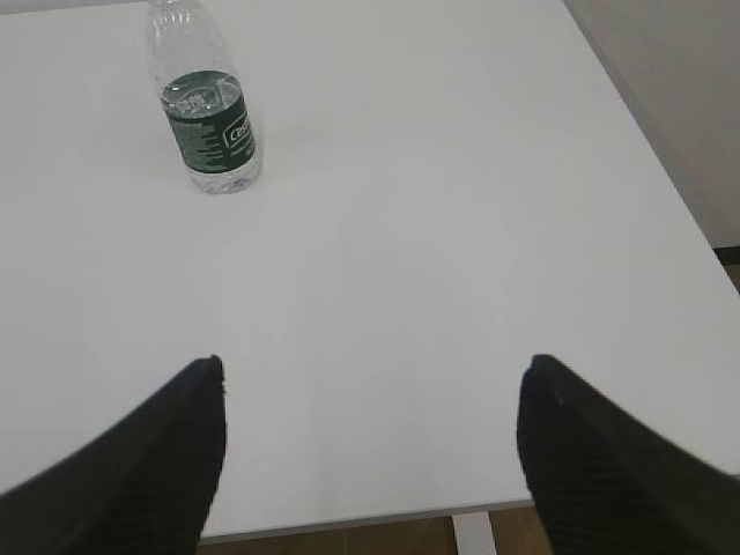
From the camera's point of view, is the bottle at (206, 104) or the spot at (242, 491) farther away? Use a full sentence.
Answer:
Given the spot at (242, 491) and the bottle at (206, 104), the farther one from the lens is the bottle at (206, 104).
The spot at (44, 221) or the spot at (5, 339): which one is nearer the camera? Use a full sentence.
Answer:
When the spot at (44, 221) and the spot at (5, 339) are compared by distance to the camera, the closer is the spot at (5, 339).
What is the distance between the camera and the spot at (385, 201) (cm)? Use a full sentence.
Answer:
The camera sees the spot at (385, 201) at a depth of 45.9 centimeters.
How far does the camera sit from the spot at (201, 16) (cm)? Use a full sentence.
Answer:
In camera coordinates, the spot at (201, 16) has a depth of 38.1 centimeters.
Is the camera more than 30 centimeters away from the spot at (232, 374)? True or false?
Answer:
true
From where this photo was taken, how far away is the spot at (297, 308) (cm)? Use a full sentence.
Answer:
The z-distance from the camera to the spot at (297, 308) is 39.5 centimeters.
